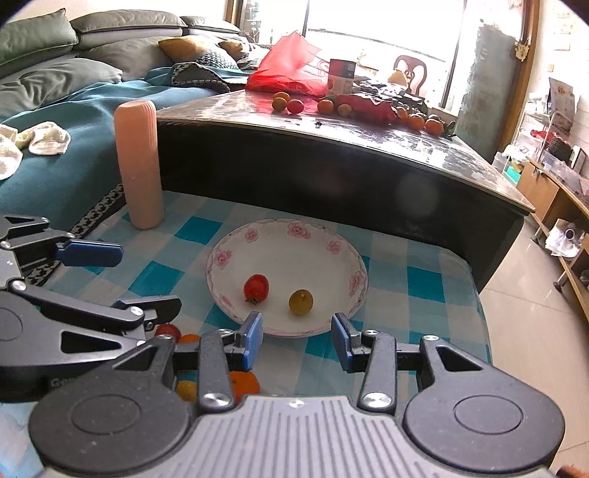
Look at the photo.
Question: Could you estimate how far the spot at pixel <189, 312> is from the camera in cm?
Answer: 27.8

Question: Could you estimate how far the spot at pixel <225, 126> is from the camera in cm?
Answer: 34.2

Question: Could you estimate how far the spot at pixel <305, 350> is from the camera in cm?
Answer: 26.1

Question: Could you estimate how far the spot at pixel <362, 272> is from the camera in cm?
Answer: 30.6

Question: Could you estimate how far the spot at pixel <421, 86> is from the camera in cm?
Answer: 273.4

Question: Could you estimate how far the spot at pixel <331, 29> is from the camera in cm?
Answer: 231.6

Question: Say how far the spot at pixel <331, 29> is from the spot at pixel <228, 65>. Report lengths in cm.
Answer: 217.1

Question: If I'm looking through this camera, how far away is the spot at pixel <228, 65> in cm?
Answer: 109.5

